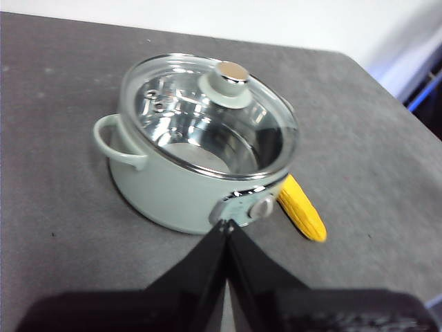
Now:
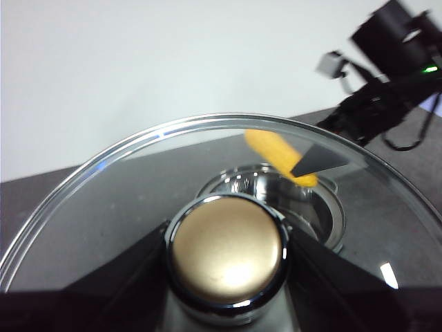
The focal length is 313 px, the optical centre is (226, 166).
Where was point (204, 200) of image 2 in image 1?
moved
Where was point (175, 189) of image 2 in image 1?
[98, 73]
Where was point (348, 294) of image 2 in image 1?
on the gripper
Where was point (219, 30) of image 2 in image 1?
out of view
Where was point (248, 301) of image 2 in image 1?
moved
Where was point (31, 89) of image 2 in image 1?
out of view
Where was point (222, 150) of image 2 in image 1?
[163, 48]
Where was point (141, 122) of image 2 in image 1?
out of view
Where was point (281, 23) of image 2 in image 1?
out of view
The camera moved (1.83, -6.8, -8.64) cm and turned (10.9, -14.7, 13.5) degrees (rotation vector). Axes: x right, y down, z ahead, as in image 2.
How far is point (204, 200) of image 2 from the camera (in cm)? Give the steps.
Match in image 1: it moved, so can't triangulate
Depth ≈ 10.8 cm
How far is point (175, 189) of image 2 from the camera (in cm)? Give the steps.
Match in image 1: (98, 73)
Lens distortion: small
Without the rotation = (98, 73) rotated by (-10.9, 14.7, -13.5) degrees = (177, 159)
Disparity in y = 159 − 189 = -30 px
Pixels from centre = 159 − 166 = -7 px
Depth = (focal length × move down − pixels from centre × move ahead) / disparity = (313 × (-6.8) − (-7) × (-8.64)) / (-30) = (-2128.4 − 60.48) / (-30) = -2188.88 / (-30) = 73.0 cm
